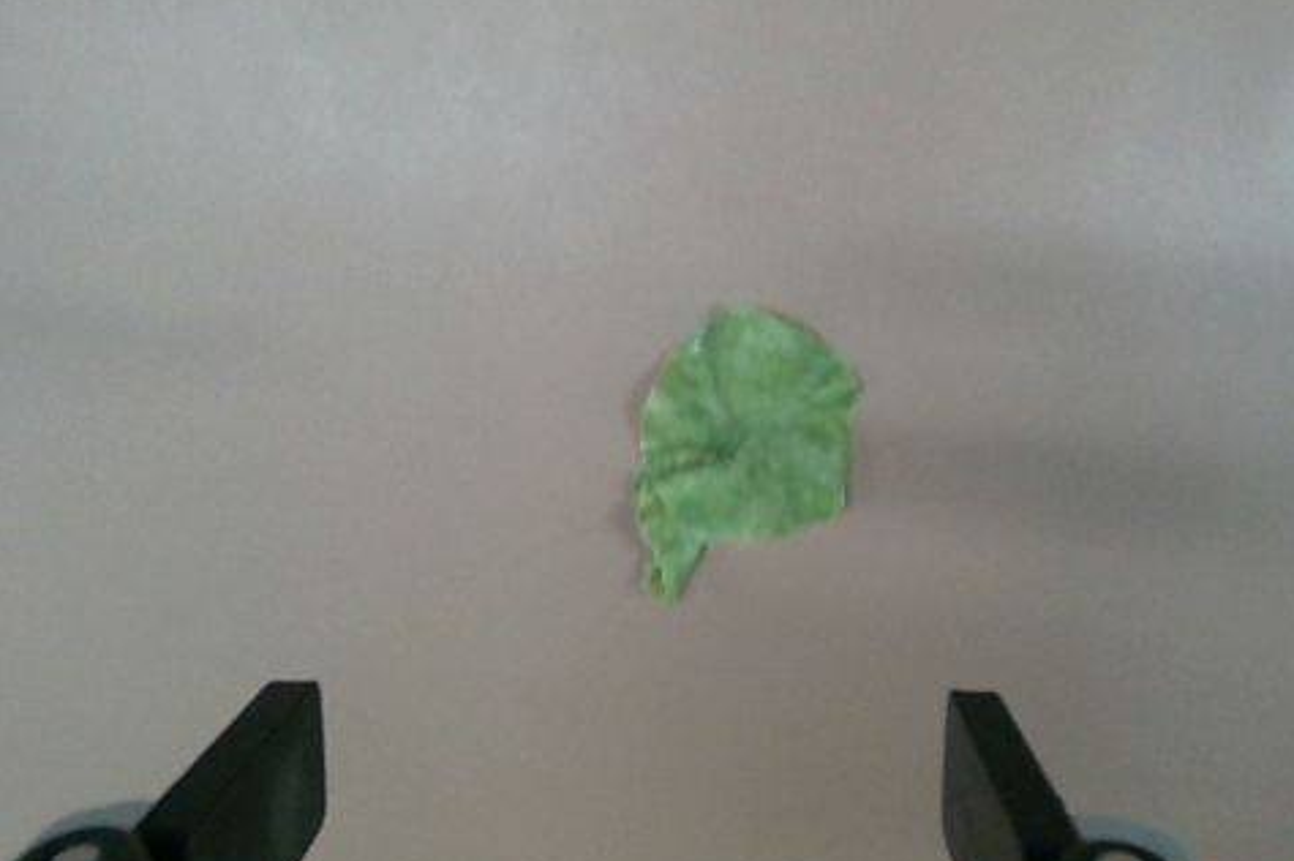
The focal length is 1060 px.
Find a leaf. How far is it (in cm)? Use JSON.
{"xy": [745, 420], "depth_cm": 50.0}
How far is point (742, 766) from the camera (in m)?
0.525
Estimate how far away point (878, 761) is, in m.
0.523
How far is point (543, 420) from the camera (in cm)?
50.5
